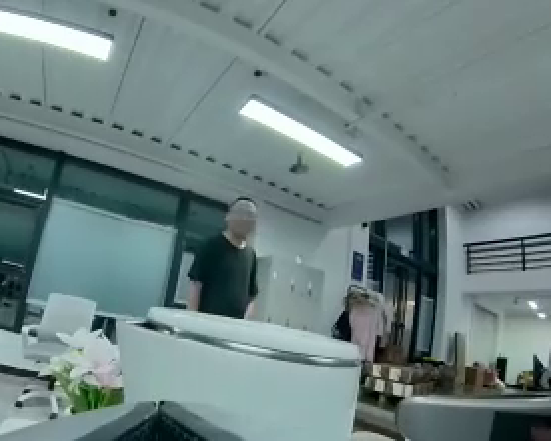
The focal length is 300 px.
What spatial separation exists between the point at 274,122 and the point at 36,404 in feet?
9.202

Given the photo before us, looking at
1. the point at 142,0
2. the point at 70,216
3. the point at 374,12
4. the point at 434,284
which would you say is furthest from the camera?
the point at 434,284

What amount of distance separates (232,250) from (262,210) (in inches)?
93.04

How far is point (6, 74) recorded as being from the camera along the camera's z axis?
1.956 metres

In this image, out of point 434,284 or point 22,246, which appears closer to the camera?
point 22,246

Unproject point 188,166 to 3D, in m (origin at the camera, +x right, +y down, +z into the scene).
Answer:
(-0.996, -0.661, 3.495)

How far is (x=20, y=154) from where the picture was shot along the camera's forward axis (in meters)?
2.547

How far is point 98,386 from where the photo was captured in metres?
0.291

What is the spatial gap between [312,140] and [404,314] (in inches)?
154.00

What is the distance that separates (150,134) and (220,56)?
1433 mm

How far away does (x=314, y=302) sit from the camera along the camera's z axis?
12.625 ft

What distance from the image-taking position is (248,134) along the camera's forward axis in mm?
3127

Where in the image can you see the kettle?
(244, 362)

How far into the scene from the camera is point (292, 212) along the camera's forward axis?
174.36 inches

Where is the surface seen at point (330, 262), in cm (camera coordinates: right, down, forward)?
(83.9, 62.2, 477.4)

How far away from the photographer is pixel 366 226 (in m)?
5.429

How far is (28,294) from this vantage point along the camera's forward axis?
2.327m

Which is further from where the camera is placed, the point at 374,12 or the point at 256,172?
the point at 256,172
